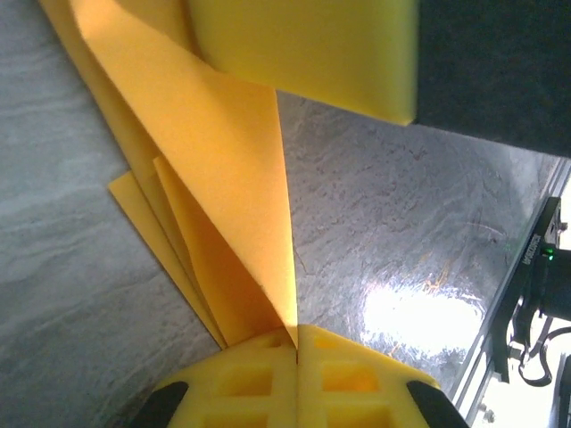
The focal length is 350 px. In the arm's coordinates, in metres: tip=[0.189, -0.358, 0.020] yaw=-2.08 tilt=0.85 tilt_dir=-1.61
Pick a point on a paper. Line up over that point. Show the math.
Paper: at (232, 178)
Spot straight below the gripper: (278, 338)
Gap right in the image ≈ -0.019 m
Gap up in the image ≈ 0.044 m
Image right, in the arm's axes = (cos(yaw), sin(yaw)) = (cos(-2.08), sin(-2.08)) = (-0.487, -0.873)
Image up, in the arm's axes = (-sin(yaw), cos(yaw)) = (0.873, -0.487)
Move = gap right × image right + gap up × image up = -0.019 × (-0.487, -0.873) + 0.044 × (0.873, -0.487) = (0.048, -0.005) m
Goal = tip + move = (0.189, -0.358) + (0.048, -0.005) = (0.237, -0.363) m
Length of the move = √(0.048² + (-0.005)²) = 0.048 m
Lined up already (within 0.02 m)? 0.048 ≥ 0.02, so no
